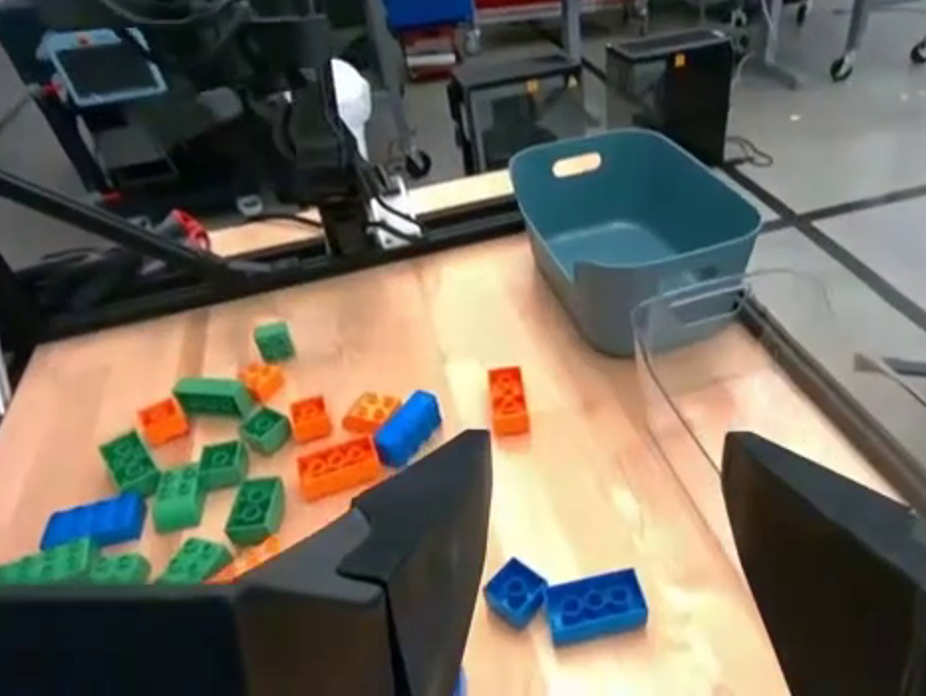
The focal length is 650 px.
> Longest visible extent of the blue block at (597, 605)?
Roughly 6.5 cm.
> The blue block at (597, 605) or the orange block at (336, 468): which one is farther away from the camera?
The orange block.
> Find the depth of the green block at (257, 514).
Roughly 49.4 cm.
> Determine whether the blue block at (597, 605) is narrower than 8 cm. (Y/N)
Y.
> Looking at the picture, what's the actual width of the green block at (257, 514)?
Roughly 3.9 cm.
